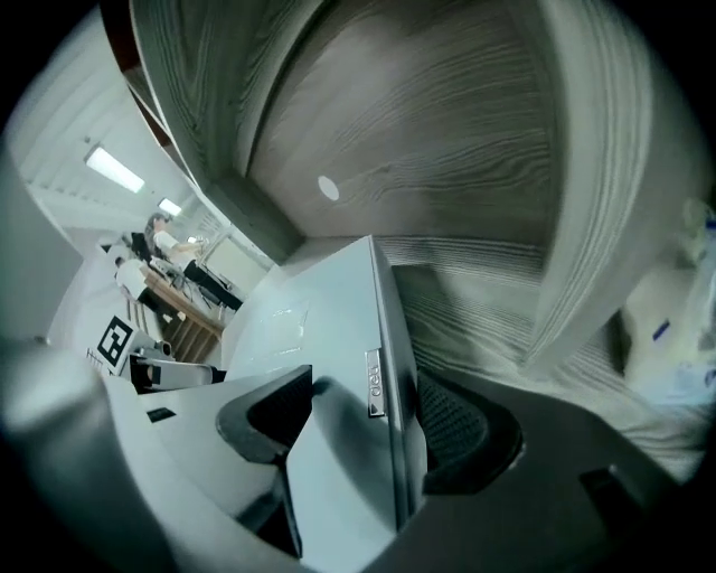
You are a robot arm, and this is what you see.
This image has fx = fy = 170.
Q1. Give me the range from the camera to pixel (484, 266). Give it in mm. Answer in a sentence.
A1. The z-distance from the camera to pixel (484, 266) is 148 millimeters.

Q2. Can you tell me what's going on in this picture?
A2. A gripper with two dark jaws holds a pale, flat folder-like item in front of a wood-grain compartment, with people in a bright room in the background.

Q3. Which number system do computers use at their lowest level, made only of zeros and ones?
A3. Binary

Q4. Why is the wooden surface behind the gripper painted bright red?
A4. It isn't bright red; it's a greyish wood-grain surface.

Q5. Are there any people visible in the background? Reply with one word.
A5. Yes

